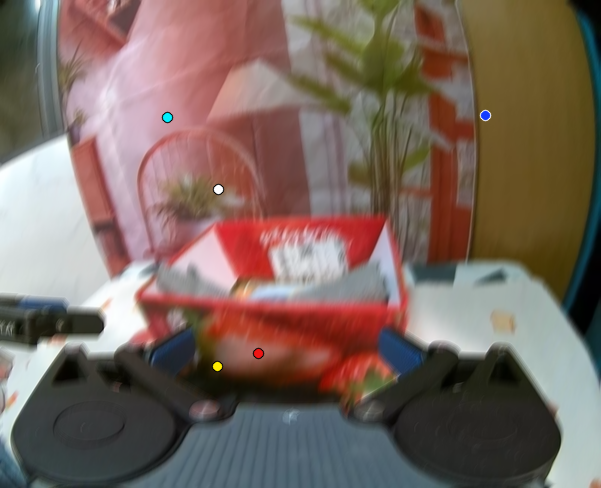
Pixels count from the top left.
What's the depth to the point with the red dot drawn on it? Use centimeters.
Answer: 29.7 centimeters
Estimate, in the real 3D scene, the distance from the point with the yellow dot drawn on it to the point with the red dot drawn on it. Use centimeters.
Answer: 7.4 centimeters
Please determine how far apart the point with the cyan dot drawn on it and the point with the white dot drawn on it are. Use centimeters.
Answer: 25.0 centimeters
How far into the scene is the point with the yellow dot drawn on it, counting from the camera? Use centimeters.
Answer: 33.2 centimeters
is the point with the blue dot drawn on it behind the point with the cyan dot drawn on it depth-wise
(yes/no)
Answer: no
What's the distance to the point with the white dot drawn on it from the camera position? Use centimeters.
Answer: 70.8 centimeters
